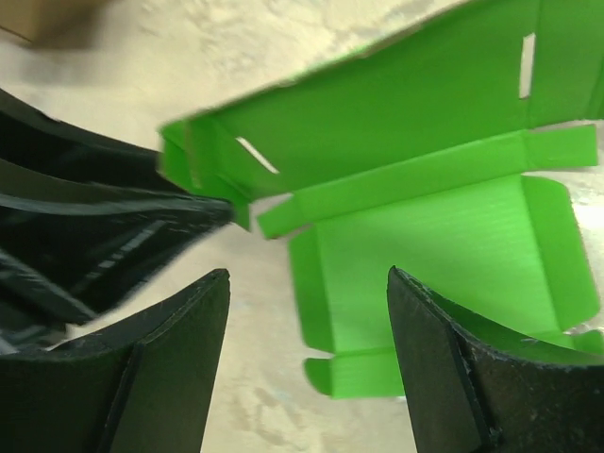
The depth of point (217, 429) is 26.9 cm.
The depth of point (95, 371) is 5.8 cm.
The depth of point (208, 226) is 18.4 cm.
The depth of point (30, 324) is 14.6 cm.
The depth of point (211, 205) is 17.7 cm.
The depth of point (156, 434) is 8.0 cm.
